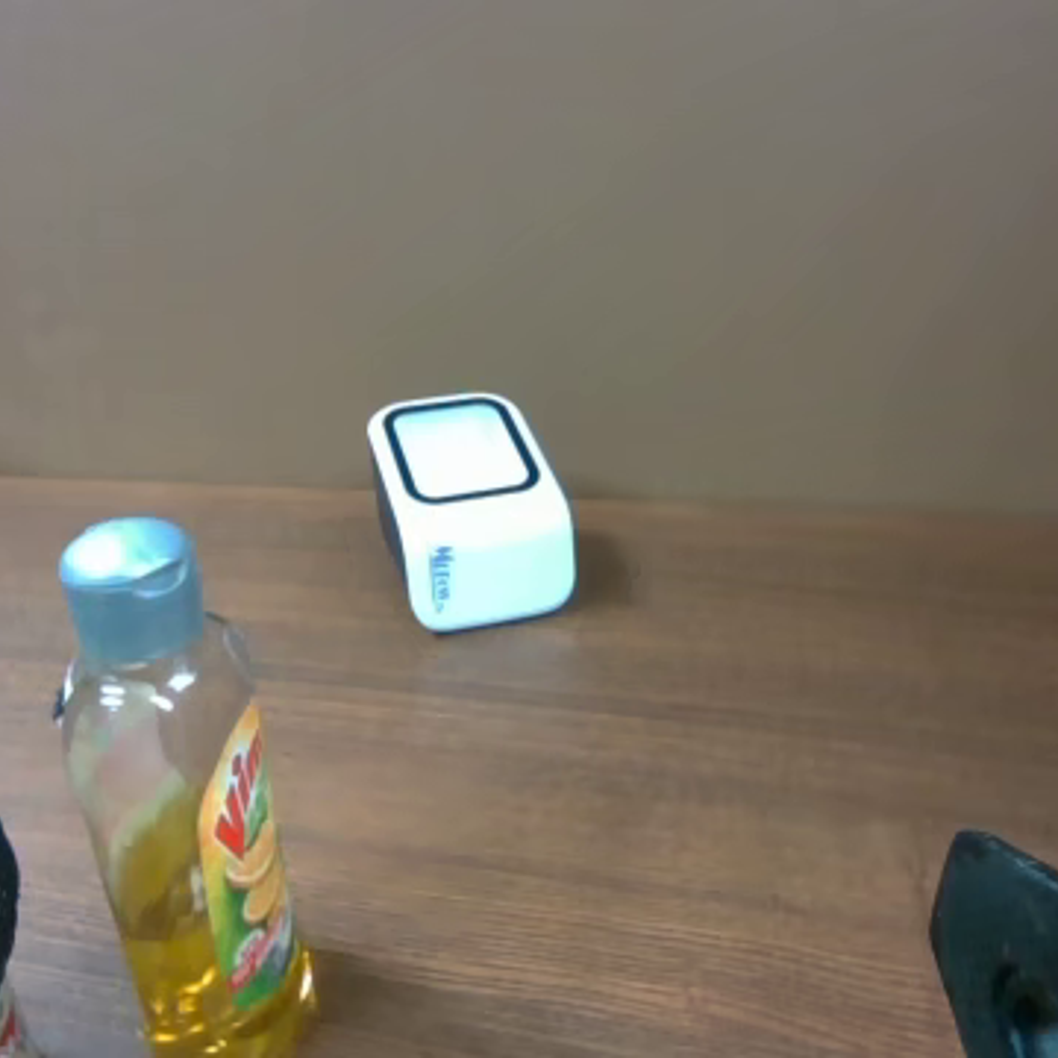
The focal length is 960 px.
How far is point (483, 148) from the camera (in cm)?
54.8
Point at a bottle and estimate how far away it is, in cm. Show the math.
Pixel: (163, 721)
Opposite edges: (85, 811), (266, 774)
Span in the image = sqrt((266 - 85)^2 + (811 - 774)^2) = 185 px
True span: about 4.4 cm
Distance from the camera = focal length * true span / span in the image = 960 * 4.4 / 185 = 22.8 cm
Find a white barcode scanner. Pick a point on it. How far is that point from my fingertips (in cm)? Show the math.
Where the fingertips would meet: pixel (473, 876), depth: about 9.5 cm
White barcode scanner: pixel (474, 509), depth: about 48.3 cm
Forward = object depth - fingertip depth = 48.3 - 9.5 = 38.8 cm
Right of the fingertips: about 0.0 cm
Down from the fingertips: about -4.3 cm
Straight-line distance = sqrt(forward^2 + right^2 + down^2) = sqrt(38.8^2 + 0.0^2 + (-4.3)^2) = 39.0 cm
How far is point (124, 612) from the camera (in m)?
0.217
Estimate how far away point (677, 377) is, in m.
0.586
